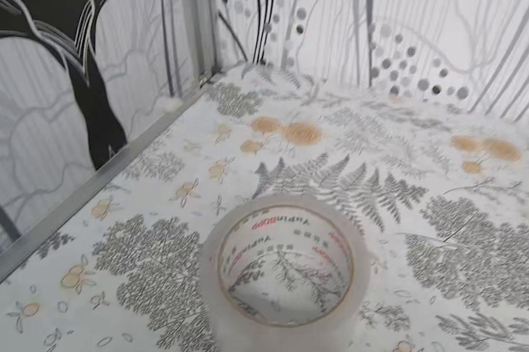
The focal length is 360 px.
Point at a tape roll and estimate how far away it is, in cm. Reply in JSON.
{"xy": [285, 267], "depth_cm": 25.4}
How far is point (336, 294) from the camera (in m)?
0.241
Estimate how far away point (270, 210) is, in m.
0.238
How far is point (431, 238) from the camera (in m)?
0.288
